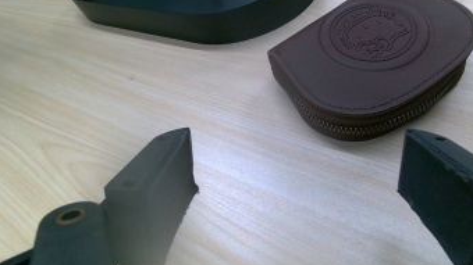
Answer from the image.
(1) I'm wondering whether the brown leather coin pouch seen at (366, 68) is less wide than 0.19 m.
(A) Yes
(B) No
Solution: (A)
(2) Of the two, the tray seen at (203, 2) and the brown leather coin pouch seen at (366, 68), which one is farther back?
(A) the brown leather coin pouch
(B) the tray
Solution: (B)
